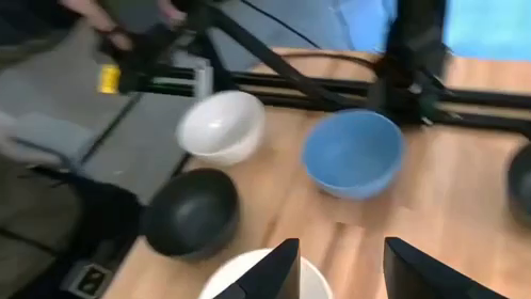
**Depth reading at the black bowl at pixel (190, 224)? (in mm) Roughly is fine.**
Around 553 millimetres

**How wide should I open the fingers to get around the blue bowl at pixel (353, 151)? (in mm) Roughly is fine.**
Around 150 millimetres

